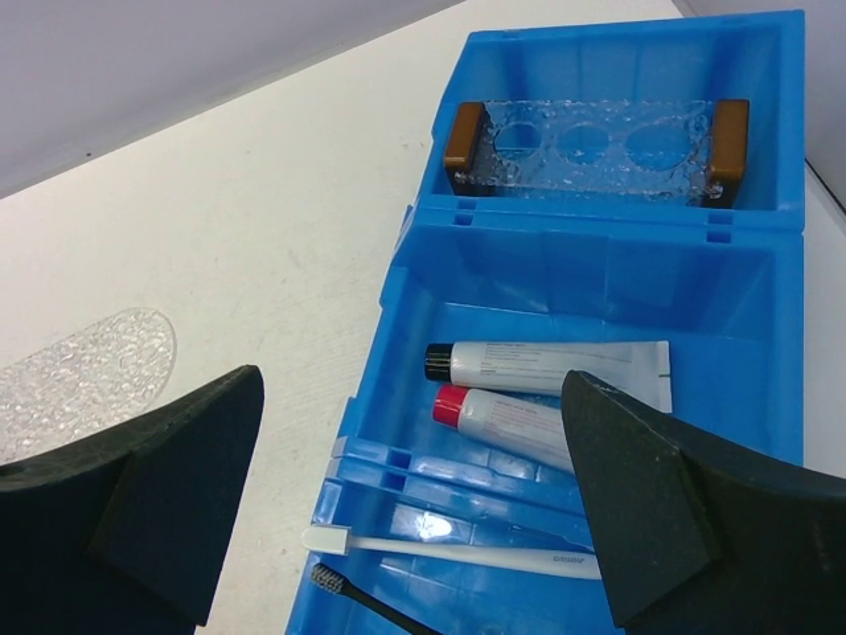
end effector approach offset of the blue bin @ (706, 281) (inches):
4.7
remaining stroke from the fingertips to the white toothbrush @ (327, 539) (inches):
0.4
left or right from the jaws to the white toothbrush @ (327, 539):
left
required lateral move for the blue bin @ (706, 281):
right
